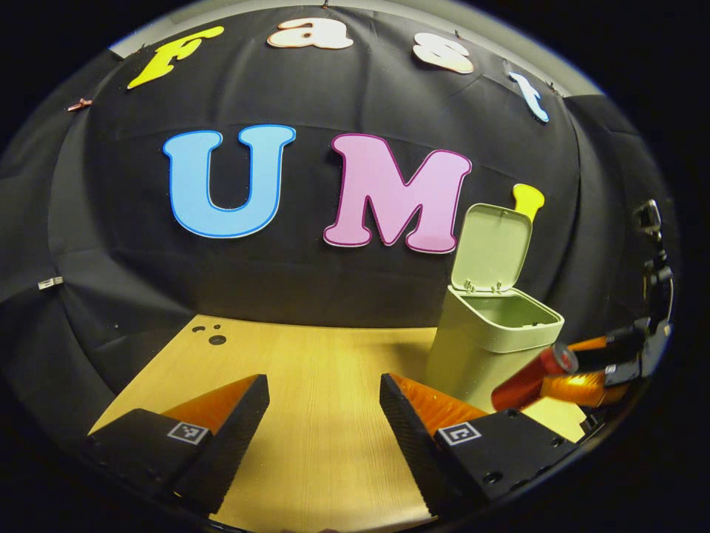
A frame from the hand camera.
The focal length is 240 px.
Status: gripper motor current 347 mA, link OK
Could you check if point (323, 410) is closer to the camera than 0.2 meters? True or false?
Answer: False.
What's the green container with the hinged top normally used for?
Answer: It's normally used for holding trash until it's emptied.
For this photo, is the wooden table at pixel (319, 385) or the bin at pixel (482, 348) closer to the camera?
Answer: bin
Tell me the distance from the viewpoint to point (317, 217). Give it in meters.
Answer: 0.536
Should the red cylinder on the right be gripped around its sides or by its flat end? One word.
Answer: Sides
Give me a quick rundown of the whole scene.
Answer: A light wooden table sits in front of a black fabric backdrop with large colorful letters on it. A pale green bin with its lid open stands on the right, with a red cylinder held by another gripper next to it. Two black and orange gripper fingers with square markers reach in from the bottom.
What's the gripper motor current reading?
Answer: The gripper motor current is 347 mA.
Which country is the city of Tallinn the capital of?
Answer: Estonia
